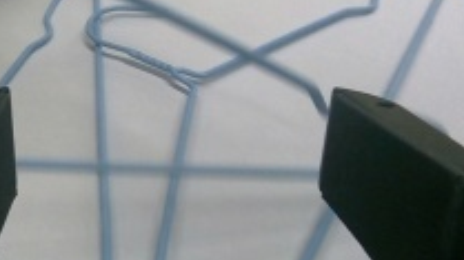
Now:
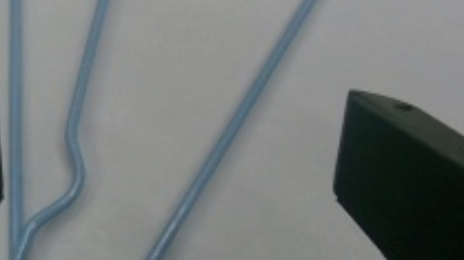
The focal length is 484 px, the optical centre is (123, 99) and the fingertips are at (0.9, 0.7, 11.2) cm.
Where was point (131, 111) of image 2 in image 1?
out of view
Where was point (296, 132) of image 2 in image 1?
out of view
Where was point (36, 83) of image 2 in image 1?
[123, 235]
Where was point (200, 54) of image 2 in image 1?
[261, 214]
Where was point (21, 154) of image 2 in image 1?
out of view
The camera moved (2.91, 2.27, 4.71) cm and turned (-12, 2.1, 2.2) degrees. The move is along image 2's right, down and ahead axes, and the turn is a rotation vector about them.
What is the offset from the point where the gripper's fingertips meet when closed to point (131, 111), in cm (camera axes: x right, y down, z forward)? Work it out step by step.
In image 1: out of view, so can't triangulate
Depth ≈ 19.1 cm
Right of the camera = (x - centre x) · depth / focal length = (131 - 123) · 19.1 / 484 = 0.3 cm
Down from the camera = (y - centre y) · depth / focal length = (111 - 99) · 19.1 / 484 = 0.5 cm
From the fingertips = (right, down, depth) - fingertips = (0.3, 0.5, 19.1) - (0.9, 0.7, 11.2) = (-0.6, -0.2, 7.9) cm
If I closed now, would that point be between the fingertips? no
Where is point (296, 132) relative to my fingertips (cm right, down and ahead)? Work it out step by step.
In image 1: out of view, so can't triangulate
Depth ≈ 18.2 cm
Right of the camera = (x - centre x) · depth / focal length = (296 - 123) · 18.2 / 484 = 6.5 cm
Down from the camera = (y - centre y) · depth / focal length = (132 - 99) · 18.2 / 484 = 1.2 cm
From the fingertips = (right, down, depth) - fingertips = (6.5, 1.2, 18.2) - (0.9, 0.7, 11.2) = (5.6, 0.5, 7.0) cm
If I closed now, would that point be between the fingertips? no
